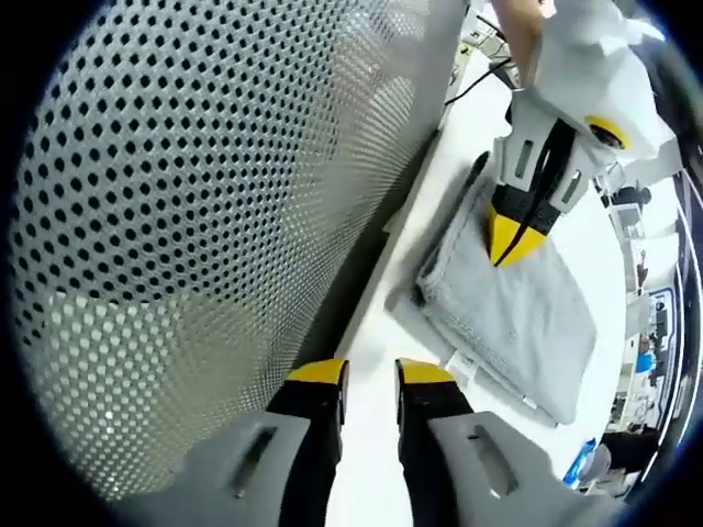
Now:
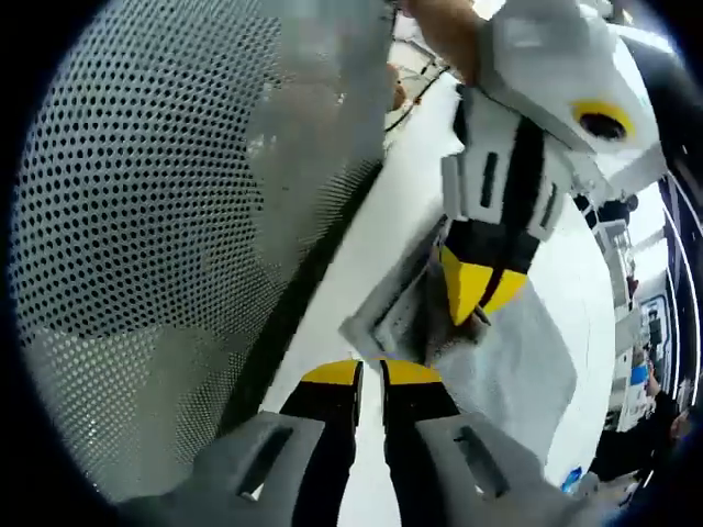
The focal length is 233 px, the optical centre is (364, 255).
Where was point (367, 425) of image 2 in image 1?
hidden
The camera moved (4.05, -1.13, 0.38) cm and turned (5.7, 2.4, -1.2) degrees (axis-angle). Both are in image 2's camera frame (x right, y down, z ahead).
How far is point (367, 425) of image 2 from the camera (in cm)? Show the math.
In image 1: hidden, so can't triangulate
Estimated depth ~ 12.3 cm
